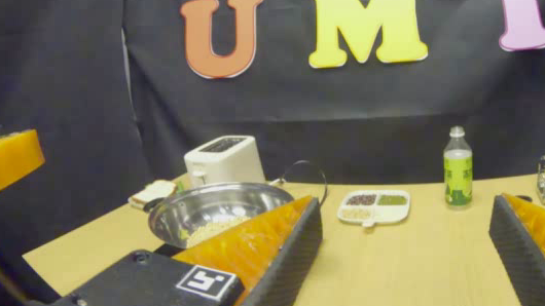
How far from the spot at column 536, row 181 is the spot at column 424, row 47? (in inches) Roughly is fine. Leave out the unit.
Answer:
21
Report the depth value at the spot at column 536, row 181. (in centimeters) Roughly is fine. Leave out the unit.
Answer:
61
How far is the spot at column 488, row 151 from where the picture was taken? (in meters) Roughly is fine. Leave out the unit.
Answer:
0.79
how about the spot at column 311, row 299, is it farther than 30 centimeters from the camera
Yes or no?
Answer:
Yes
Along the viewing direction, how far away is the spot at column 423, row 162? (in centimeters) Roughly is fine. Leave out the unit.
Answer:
89
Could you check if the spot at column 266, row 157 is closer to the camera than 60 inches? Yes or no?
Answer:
Yes
